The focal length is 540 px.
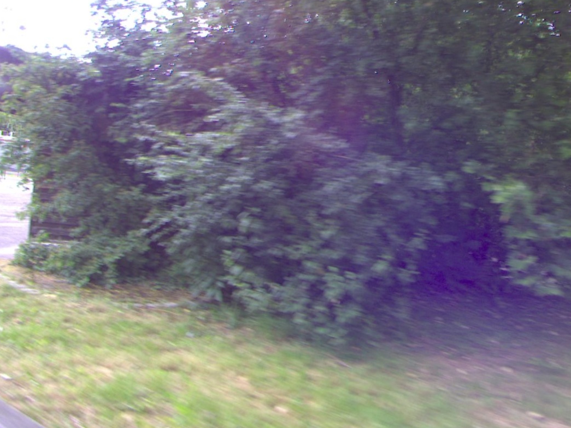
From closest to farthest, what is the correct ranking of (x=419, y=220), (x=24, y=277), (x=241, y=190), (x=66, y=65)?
(x=241, y=190) < (x=419, y=220) < (x=66, y=65) < (x=24, y=277)

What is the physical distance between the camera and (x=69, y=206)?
290 inches

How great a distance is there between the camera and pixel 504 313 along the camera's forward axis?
7395 mm

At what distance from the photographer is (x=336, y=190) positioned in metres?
5.17

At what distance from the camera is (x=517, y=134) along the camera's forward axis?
245 inches

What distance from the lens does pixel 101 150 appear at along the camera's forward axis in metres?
7.94

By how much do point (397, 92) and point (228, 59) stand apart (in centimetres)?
243

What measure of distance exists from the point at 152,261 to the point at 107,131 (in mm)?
1783

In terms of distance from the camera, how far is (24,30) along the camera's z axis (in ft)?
23.4

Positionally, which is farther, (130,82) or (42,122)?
(130,82)

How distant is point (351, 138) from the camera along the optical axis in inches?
302

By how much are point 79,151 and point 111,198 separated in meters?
0.67

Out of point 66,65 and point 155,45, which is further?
point 155,45

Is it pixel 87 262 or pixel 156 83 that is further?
pixel 87 262

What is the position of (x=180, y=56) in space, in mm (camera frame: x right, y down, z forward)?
(-1281, -1899, 7045)

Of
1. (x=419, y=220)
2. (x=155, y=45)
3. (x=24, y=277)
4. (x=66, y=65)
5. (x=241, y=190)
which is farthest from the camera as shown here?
(x=155, y=45)

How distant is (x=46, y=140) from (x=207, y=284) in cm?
370

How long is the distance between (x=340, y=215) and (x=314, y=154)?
1950mm

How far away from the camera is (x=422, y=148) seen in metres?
8.47

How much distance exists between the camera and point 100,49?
7.67 metres

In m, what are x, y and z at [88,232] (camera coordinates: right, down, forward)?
(-2.78, 0.25, 8.34)

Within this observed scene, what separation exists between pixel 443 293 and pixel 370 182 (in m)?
3.32

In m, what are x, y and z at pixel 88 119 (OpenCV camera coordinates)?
(-2.53, -1.18, 7.55)
